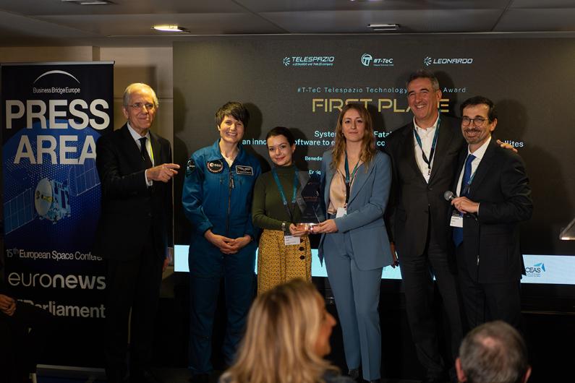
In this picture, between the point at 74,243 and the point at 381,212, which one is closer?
the point at 381,212

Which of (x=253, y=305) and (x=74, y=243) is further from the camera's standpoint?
(x=74, y=243)

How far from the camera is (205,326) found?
474 centimetres

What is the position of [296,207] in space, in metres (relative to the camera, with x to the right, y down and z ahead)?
(0.06, 0.11, 4.60)

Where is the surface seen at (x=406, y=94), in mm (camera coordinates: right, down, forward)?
(879, -721, 5051)

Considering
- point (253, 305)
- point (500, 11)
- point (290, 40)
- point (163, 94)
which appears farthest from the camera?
point (163, 94)

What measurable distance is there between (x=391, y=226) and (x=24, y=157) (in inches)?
115

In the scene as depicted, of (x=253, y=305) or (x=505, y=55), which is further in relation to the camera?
(x=505, y=55)

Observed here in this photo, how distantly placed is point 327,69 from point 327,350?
10.5ft

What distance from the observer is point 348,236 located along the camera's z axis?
14.5 ft

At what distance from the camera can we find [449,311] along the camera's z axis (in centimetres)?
452

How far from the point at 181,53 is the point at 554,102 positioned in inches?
109

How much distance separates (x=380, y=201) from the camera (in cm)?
432

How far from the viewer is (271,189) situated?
4633 mm

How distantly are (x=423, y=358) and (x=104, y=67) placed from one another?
318 centimetres

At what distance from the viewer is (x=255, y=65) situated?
5.18 meters

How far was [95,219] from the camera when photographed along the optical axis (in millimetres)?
5312

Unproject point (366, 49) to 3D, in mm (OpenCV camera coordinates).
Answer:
(587, -1059, 5078)

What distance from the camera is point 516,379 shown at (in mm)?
2191

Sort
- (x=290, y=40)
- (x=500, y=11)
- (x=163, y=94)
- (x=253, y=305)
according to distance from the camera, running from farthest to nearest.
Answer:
(x=163, y=94) → (x=290, y=40) → (x=500, y=11) → (x=253, y=305)

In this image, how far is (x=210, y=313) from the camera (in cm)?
475

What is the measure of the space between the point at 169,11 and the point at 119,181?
3.72ft

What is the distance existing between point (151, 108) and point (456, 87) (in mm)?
2198
